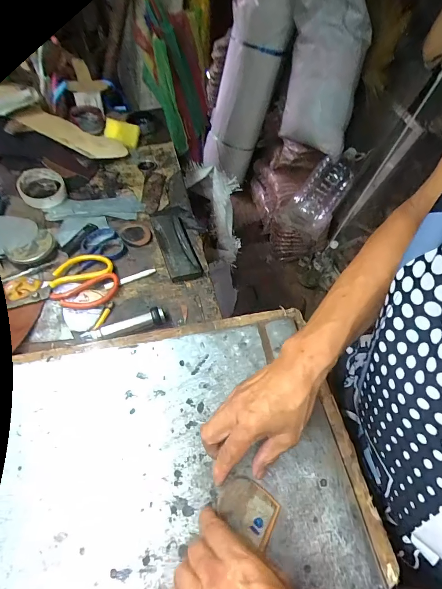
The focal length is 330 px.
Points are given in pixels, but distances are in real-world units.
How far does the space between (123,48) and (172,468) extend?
1128 mm

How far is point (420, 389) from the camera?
0.251 m

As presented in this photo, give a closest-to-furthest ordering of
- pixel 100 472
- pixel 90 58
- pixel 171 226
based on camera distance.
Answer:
pixel 100 472 → pixel 171 226 → pixel 90 58

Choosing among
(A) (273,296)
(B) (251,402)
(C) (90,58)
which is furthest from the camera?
(A) (273,296)

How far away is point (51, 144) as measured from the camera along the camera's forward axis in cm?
71.5

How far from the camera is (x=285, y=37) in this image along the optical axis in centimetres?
163.5

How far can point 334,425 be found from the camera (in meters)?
0.394

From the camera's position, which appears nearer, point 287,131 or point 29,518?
point 29,518

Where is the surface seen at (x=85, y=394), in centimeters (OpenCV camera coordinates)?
(-16.9, 12.5, 40.8)

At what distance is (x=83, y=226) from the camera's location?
1.949 feet

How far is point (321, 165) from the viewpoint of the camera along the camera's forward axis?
1.529 metres

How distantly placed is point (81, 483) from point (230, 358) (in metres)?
0.218

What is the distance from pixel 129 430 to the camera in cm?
38.7

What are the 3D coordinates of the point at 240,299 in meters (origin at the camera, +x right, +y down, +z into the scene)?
(0.096, 0.025, 1.639)

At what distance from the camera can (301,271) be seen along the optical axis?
1707 millimetres

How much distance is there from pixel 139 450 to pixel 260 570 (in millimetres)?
180

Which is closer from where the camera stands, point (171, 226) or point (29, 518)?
point (29, 518)

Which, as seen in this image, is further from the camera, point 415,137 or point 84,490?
point 415,137

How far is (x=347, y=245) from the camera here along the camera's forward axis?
1.724m

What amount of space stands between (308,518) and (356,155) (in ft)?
5.311

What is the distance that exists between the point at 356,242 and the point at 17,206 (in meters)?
1.527

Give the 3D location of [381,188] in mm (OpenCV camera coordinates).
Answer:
(763, -508, 1561)

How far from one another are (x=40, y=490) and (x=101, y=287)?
0.282 metres
